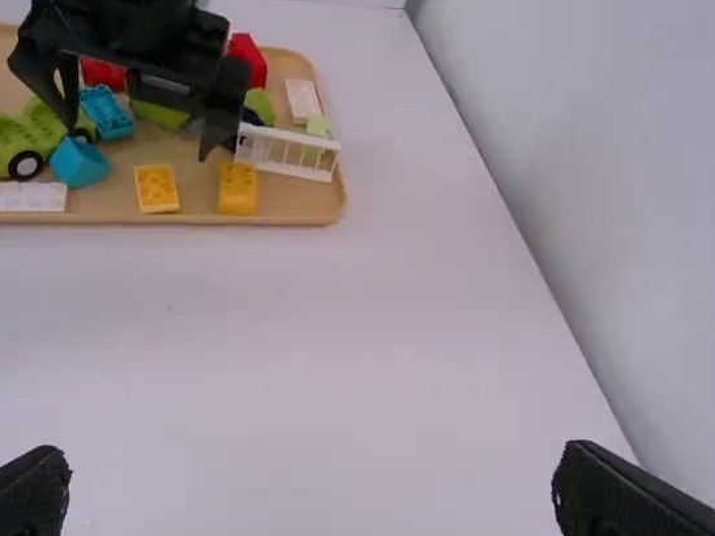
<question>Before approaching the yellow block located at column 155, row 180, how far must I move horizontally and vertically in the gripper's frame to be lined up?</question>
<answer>136mm to the left, 38mm down</answer>
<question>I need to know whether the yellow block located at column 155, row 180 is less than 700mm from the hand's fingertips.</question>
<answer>yep</answer>
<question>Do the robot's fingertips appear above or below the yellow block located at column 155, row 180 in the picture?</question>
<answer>below</answer>
